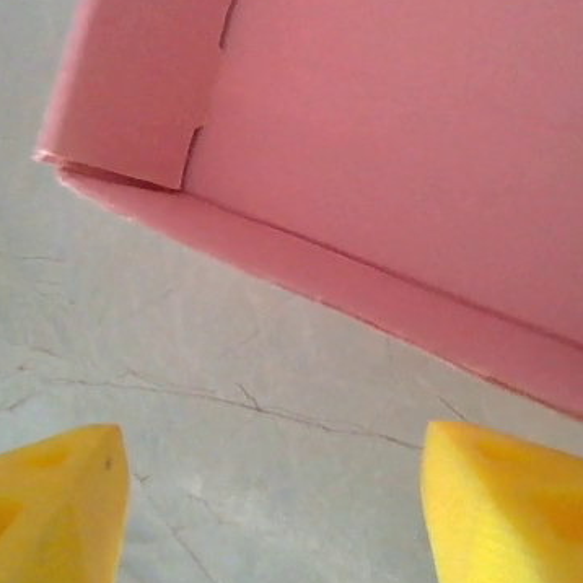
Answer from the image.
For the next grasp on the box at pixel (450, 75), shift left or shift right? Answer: right
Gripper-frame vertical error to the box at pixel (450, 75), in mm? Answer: up 39
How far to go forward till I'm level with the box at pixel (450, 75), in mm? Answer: 67
